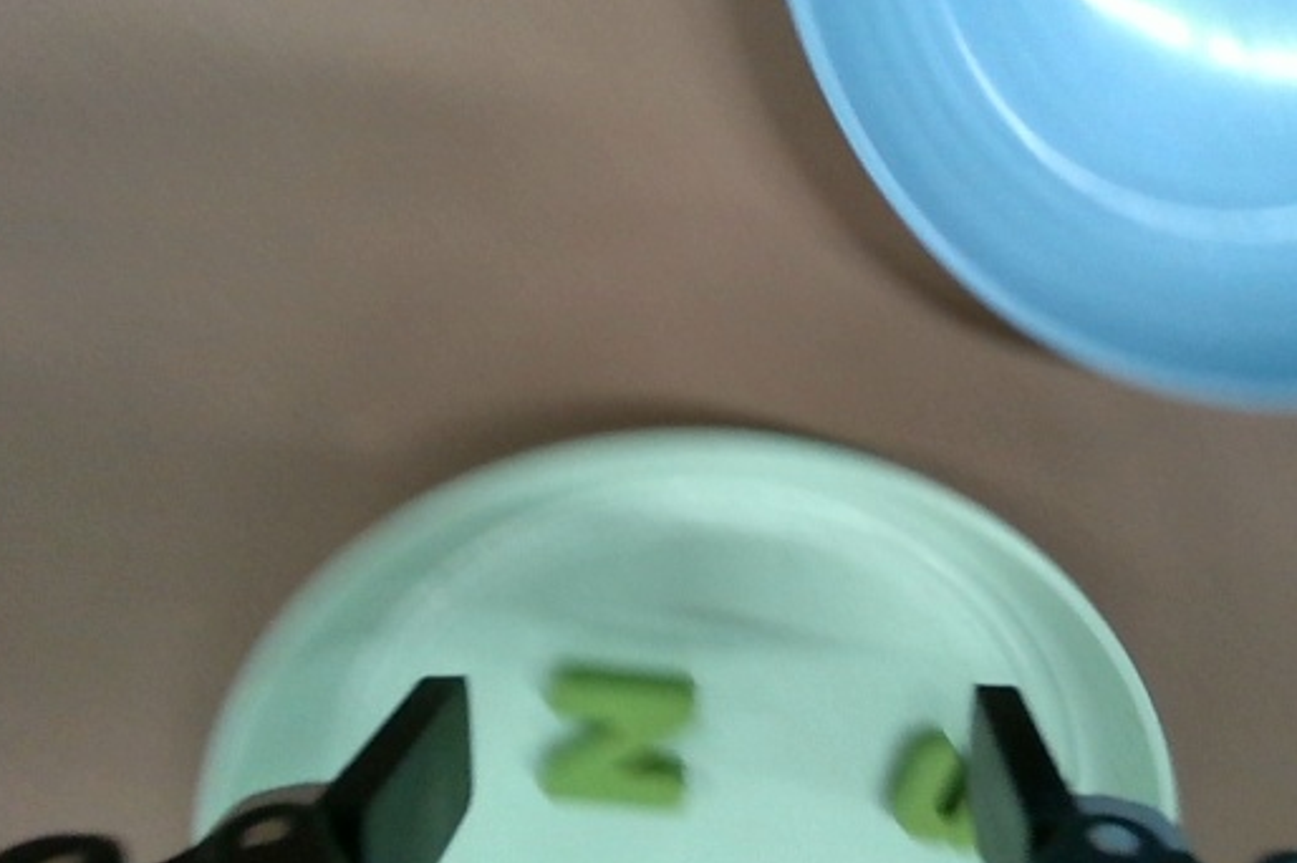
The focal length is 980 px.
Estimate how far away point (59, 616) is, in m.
0.198
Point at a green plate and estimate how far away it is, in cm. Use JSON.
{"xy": [778, 611], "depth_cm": 20.2}
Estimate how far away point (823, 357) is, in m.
0.193
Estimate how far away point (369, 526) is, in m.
0.196
